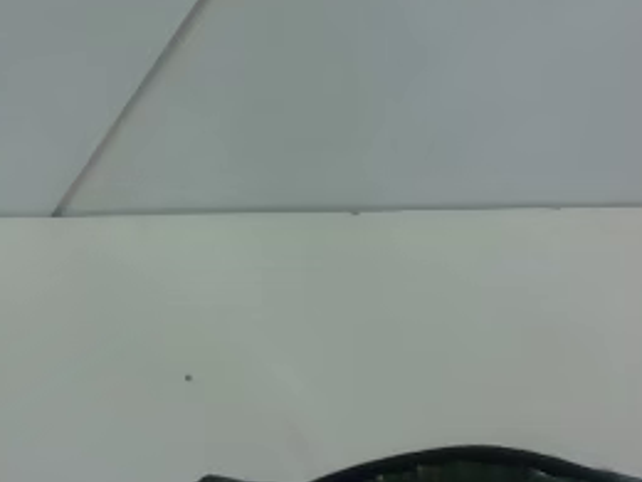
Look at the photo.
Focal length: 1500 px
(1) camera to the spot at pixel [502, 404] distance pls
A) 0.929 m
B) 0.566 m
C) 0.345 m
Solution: B) 0.566 m
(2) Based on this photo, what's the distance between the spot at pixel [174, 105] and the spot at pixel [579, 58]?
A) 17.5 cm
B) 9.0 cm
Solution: A) 17.5 cm
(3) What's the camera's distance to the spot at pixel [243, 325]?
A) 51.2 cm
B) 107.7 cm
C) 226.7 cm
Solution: A) 51.2 cm
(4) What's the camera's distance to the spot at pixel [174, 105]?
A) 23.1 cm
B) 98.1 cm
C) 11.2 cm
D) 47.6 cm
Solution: D) 47.6 cm
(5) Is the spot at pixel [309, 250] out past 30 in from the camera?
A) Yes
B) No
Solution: B) No
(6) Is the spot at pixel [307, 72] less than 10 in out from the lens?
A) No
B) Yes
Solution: A) No
